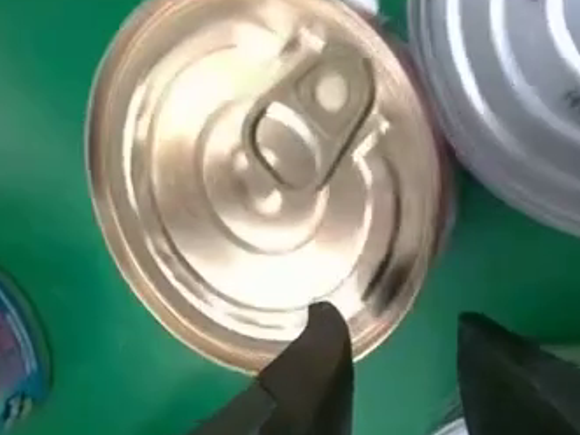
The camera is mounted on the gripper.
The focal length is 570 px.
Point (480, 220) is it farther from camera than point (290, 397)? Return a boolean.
true
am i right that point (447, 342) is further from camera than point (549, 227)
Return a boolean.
true
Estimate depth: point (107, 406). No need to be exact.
about 24 cm
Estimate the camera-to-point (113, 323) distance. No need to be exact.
about 23 cm
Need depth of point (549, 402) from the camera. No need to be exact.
about 6 cm
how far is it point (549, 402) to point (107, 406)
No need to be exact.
about 21 cm
